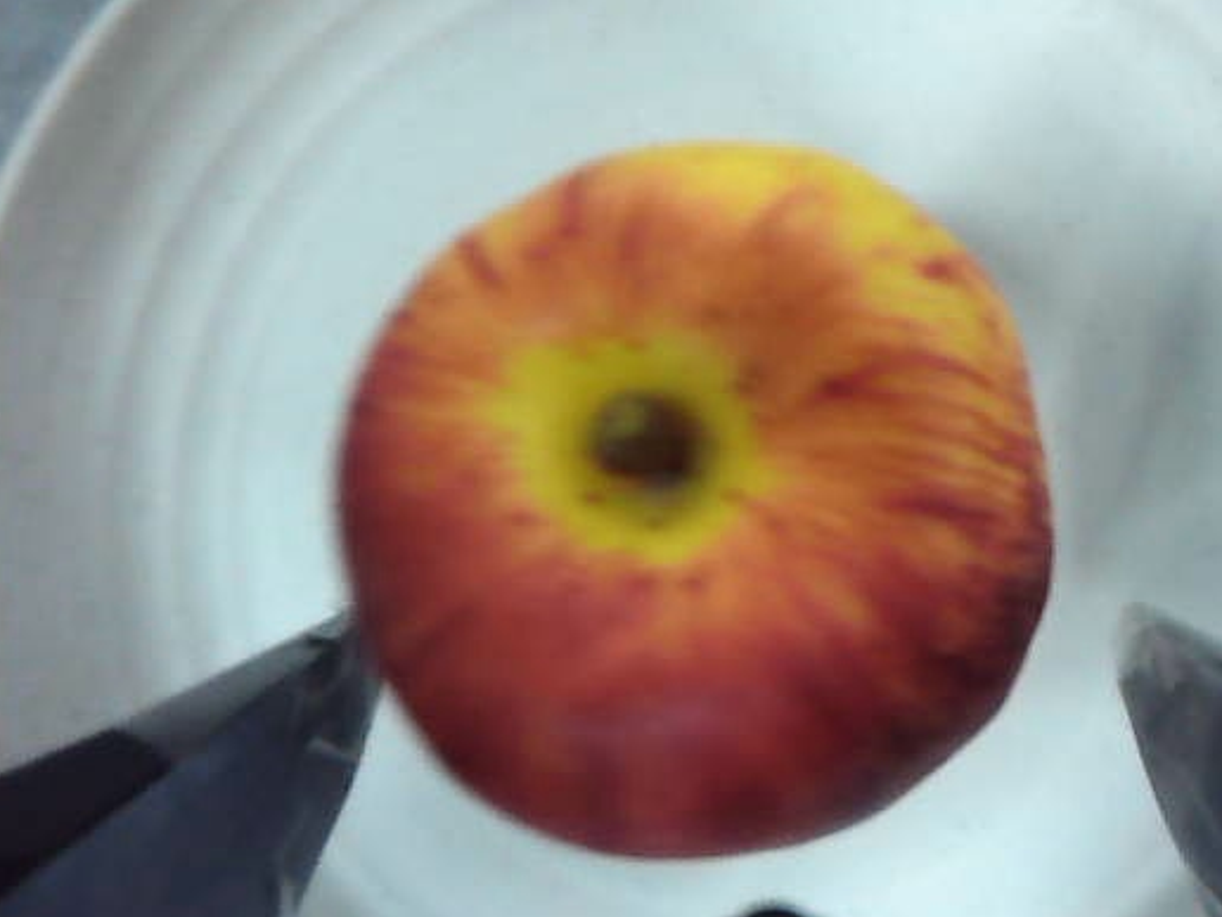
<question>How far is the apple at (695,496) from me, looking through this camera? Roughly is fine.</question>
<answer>98 millimetres</answer>
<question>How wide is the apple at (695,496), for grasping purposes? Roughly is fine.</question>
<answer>67 millimetres</answer>
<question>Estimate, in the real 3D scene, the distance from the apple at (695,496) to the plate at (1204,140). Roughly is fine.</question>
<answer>106 millimetres</answer>
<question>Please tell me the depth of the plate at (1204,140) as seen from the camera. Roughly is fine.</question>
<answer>159 millimetres</answer>
